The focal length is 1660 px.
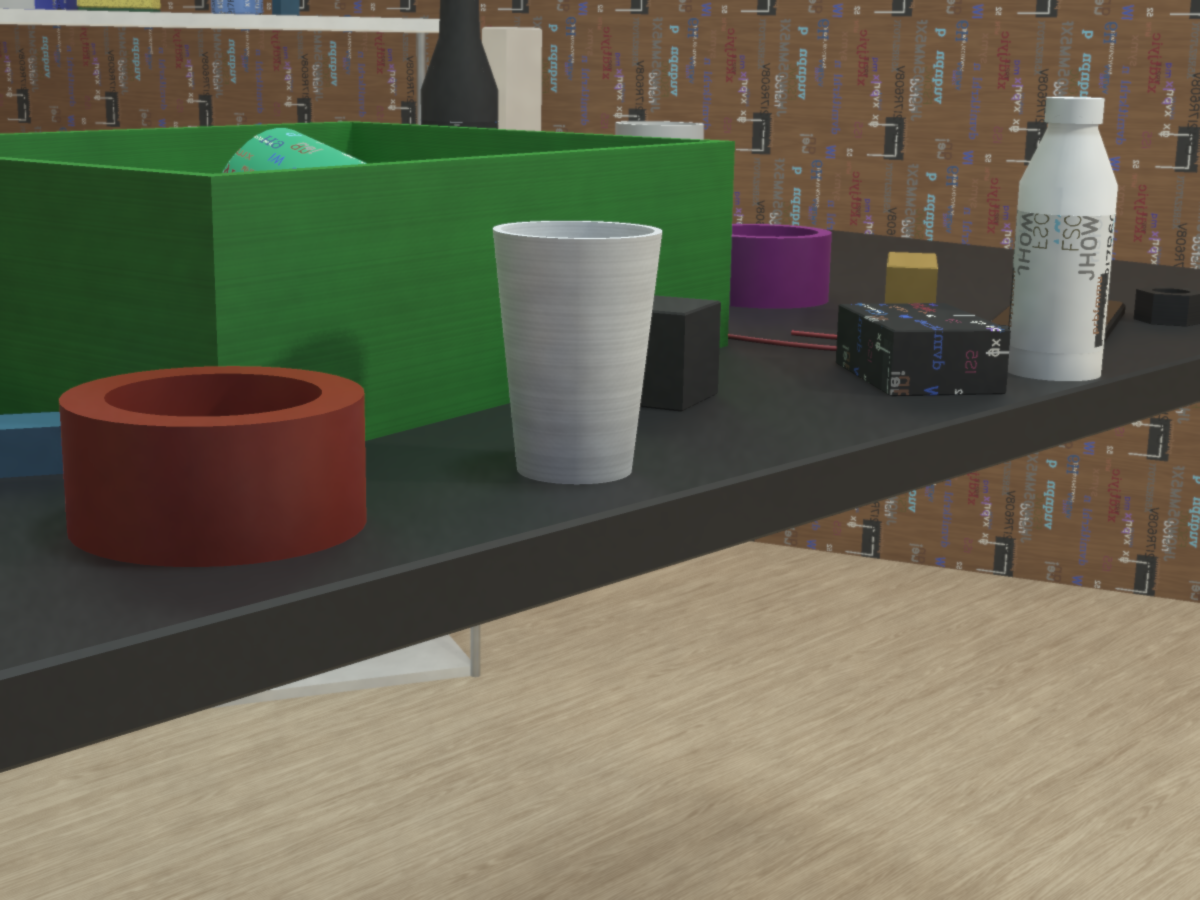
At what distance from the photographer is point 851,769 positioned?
2.333 metres

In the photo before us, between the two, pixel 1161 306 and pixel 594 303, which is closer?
pixel 594 303

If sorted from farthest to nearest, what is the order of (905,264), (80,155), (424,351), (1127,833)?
1. (1127,833)
2. (905,264)
3. (80,155)
4. (424,351)

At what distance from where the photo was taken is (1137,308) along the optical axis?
3.638ft

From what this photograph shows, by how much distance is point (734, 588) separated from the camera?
3112 millimetres

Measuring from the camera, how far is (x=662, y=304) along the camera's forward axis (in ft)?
2.681

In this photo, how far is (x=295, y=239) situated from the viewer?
67.9 centimetres

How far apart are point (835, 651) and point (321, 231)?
7.237ft

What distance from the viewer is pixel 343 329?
0.711 meters

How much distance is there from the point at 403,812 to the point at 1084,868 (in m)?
0.870

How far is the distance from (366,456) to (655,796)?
161.1 centimetres

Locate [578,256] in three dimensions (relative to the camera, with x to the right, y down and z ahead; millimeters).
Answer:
(-8, -74, 635)

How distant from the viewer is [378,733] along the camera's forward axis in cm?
242.7

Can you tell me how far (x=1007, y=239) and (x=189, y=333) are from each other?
2.609 metres

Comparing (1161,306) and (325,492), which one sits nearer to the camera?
(325,492)

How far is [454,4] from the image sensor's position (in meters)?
1.250

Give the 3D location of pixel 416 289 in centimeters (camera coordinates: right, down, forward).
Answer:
(-8.3, -7.2, 74.6)
